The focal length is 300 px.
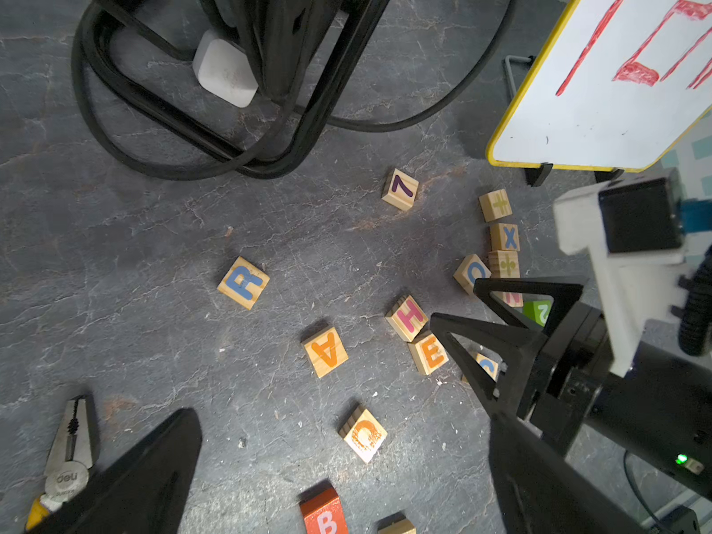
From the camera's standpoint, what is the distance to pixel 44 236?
19.5 centimetres

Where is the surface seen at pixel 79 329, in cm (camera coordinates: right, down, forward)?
(-19.2, 4.0, 19.7)

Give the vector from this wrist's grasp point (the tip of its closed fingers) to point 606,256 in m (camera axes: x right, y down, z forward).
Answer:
(0.132, -0.053, 0.062)

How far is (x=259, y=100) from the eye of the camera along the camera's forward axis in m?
0.27

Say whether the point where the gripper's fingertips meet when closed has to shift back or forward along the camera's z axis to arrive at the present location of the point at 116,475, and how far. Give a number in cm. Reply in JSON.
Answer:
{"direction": "back", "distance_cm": 3.1}

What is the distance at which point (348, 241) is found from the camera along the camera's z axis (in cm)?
28.7

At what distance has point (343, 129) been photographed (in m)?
0.30

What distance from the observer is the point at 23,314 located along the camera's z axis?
0.19 m

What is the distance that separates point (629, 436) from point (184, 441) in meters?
0.22

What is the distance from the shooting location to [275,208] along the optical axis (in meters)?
0.26

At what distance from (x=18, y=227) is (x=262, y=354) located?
0.612 ft

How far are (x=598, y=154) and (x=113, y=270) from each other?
548mm

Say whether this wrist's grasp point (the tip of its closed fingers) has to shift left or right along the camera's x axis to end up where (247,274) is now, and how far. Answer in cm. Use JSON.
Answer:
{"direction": "left", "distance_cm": 8.1}

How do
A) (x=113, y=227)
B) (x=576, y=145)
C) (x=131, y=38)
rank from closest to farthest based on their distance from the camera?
(x=113, y=227), (x=131, y=38), (x=576, y=145)

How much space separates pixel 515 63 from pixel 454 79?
0.397 ft

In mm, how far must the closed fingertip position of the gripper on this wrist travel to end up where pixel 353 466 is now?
199

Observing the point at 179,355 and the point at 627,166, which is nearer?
the point at 179,355

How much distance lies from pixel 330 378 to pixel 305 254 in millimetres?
105

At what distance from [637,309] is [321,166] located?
24.5 centimetres

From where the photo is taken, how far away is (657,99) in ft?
1.20

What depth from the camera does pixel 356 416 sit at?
25.8 cm

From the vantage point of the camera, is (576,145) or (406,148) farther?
(576,145)

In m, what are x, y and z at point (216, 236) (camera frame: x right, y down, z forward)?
(-0.116, -0.023, 0.240)

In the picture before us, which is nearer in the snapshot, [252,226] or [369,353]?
[252,226]

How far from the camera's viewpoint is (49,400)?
0.19 metres

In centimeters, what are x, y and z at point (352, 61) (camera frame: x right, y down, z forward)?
(-0.3, -12.9, 19.6)

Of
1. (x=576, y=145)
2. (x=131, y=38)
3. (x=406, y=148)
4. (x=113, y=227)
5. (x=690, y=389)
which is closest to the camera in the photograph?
(x=690, y=389)
